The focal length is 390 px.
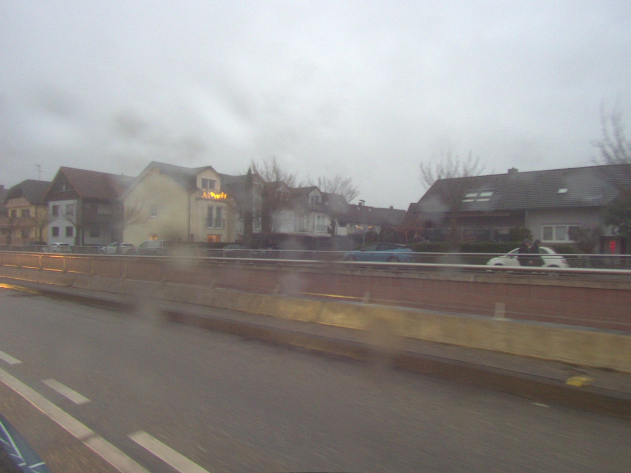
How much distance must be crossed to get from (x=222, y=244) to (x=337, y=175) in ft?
59.3

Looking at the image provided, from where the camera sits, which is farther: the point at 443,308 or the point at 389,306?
the point at 389,306

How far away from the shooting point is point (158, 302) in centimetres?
933

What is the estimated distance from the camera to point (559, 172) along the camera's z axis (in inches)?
1324

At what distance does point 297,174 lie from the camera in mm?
36228

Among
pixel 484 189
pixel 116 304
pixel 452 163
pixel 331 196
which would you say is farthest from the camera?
pixel 331 196

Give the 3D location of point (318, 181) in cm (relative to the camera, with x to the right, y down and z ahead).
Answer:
(14, -255, 1883)

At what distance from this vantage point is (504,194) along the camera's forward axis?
3314cm

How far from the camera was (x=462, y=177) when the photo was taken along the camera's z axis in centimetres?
1553

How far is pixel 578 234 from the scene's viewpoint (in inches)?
1143

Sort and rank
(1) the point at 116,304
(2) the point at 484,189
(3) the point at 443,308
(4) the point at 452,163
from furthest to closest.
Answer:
1. (4) the point at 452,163
2. (2) the point at 484,189
3. (3) the point at 443,308
4. (1) the point at 116,304

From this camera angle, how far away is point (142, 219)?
135ft

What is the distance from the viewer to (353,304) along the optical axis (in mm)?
16086

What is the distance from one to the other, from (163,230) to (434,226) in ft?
87.2

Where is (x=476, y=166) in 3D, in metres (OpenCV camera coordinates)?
(6.38, -2.72, 15.57)

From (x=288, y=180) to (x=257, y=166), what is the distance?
12.7ft

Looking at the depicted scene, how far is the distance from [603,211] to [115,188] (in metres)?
52.5

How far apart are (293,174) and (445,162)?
22387 millimetres

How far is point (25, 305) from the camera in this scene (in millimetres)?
9743

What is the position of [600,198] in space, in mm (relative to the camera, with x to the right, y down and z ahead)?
(20349, -2614, 28057)

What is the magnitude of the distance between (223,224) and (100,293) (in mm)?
29494

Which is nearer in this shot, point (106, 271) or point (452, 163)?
point (106, 271)
